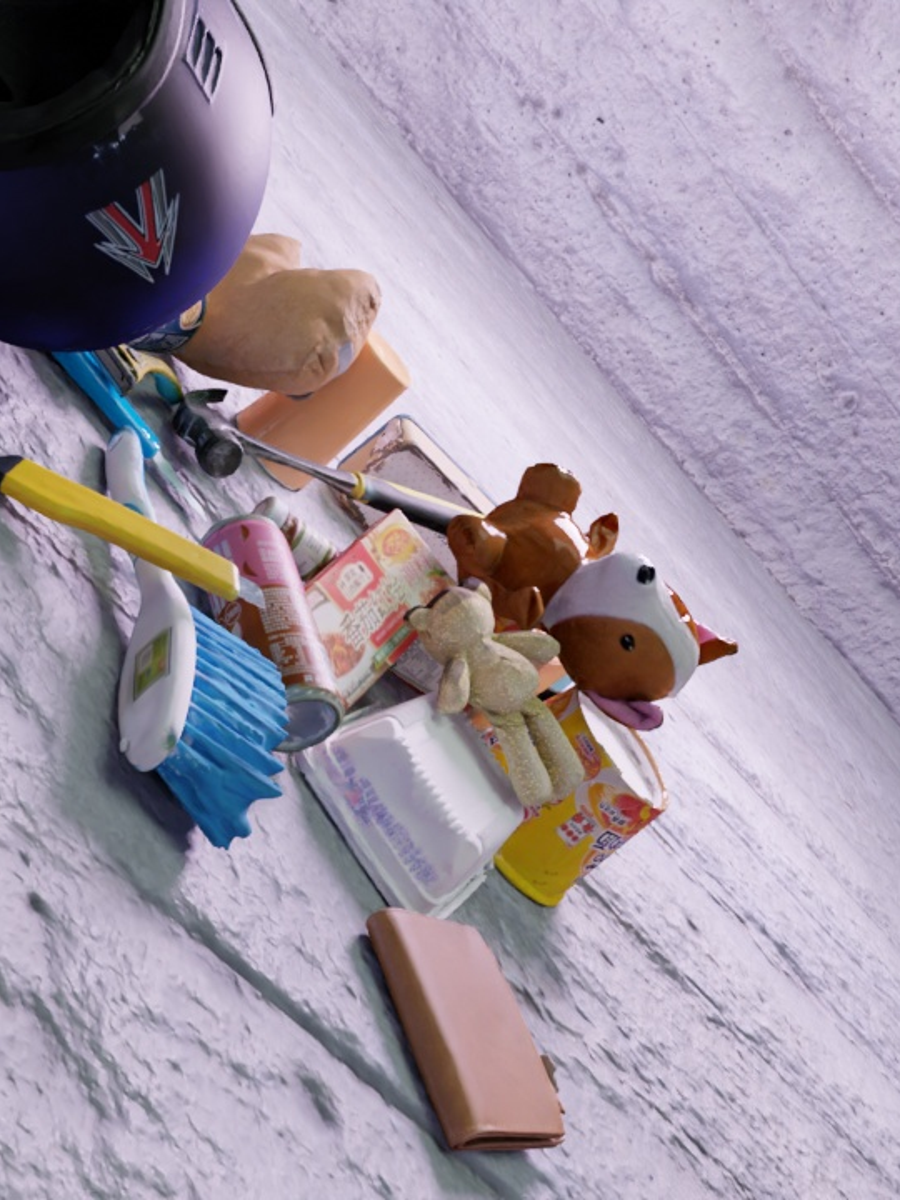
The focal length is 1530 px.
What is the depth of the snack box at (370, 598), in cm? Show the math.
Opposite edges: (452, 577), (338, 691)
True span: about 10.7 cm
Span in pixels = sqrt((452 - 338)^2 + (691 - 577)^2) = 161 px
Distance from the camera = focal length * true span / span in pixels = 1530 * 10.7 / 161 = 101.7 cm
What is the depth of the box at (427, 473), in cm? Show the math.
Opposite edges: (344, 508), (493, 508)
True span: about 12.6 cm
Span in pixels = 493 - 344 = 149 px
Distance from the camera = focal length * true span / span in pixels = 1530 * 12.6 / 149 = 129.4 cm
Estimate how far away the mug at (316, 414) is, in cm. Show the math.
Opposite edges: (269, 470), (408, 370)
True span: about 13.1 cm
Span in pixels = sqrt((408 - 269)^2 + (470 - 370)^2) = 171 px
Distance from the camera = focal length * true span / span in pixels = 1530 * 13.1 / 171 = 117.2 cm
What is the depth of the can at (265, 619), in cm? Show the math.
Opposite edges: (229, 517), (312, 746)
True span: about 14.5 cm
Span in pixels = sqrt((312 - 229)^2 + (746 - 517)^2) = 244 px
Distance from the camera = focal length * true span / span in pixels = 1530 * 14.5 / 244 = 90.9 cm
